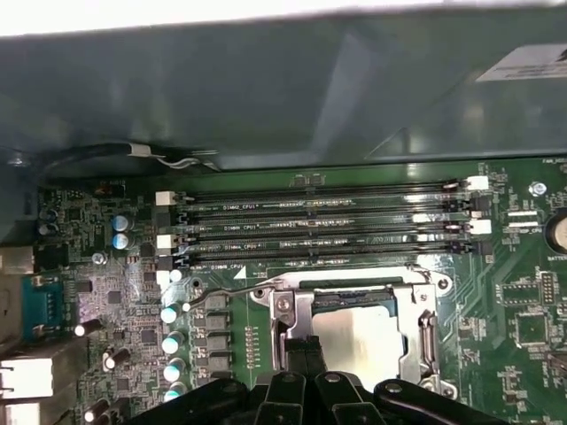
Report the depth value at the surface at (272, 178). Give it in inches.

Its depth is about 7.1 in.

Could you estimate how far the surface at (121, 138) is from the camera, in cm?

I'd say 12.4 cm.

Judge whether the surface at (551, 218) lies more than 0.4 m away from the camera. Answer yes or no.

No.

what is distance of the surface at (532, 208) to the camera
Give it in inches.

Depth: 7.1 in.

